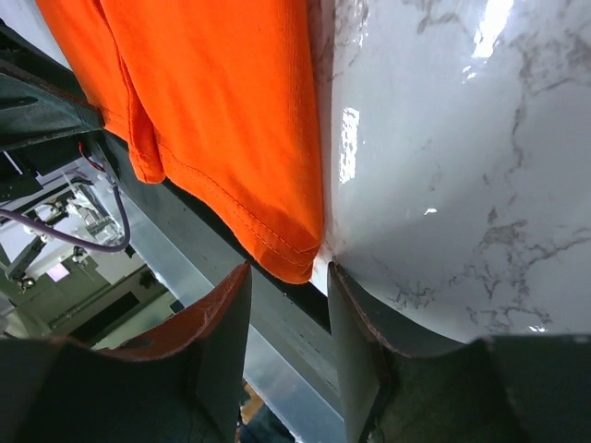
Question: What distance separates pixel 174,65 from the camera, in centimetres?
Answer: 13.8 cm.

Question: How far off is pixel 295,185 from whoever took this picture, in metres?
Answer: 0.120 m.

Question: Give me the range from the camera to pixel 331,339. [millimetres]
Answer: 201 mm.

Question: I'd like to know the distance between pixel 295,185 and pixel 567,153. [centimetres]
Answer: 7.6 cm.

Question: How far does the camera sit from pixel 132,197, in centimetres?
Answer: 42.5 cm.

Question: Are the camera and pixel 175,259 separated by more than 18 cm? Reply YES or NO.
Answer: YES.

